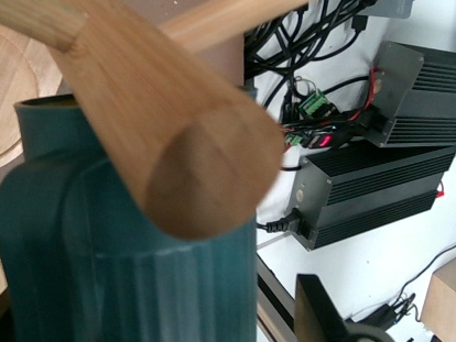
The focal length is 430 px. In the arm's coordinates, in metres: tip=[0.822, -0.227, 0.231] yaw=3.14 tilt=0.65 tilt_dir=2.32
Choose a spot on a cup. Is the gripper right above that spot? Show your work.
Cup: pixel (128, 286)
Spot straight below the gripper: (50, 88)
Offset right in the image ≈ -0.024 m (measured in the arm's xy plane; from this camera angle, the point appears right of the landing spot)
Offset up in the image ≈ 0.066 m (measured in the arm's xy plane; from this camera angle, the point appears below the landing spot)
Image right, in the arm's axes = (cos(yaw), sin(yaw)) = (cos(3.14), sin(3.14)) = (-1.000, 0.002)
Image up, in the arm's axes = (-sin(yaw), cos(yaw)) = (-0.002, -1.000)
Move = offset right × image right + offset up × image up = -0.024 × (-1.000, 0.002) + 0.066 × (-0.002, -1.000) = (0.024, -0.066) m
Goal = tip + move = (0.822, -0.227) + (0.024, -0.066) = (0.846, -0.293) m
Length of the move = √(0.024² + (-0.066)²) = 0.070 m
Lined up (within 0.02 m)? 0.070 ≥ 0.02, so no
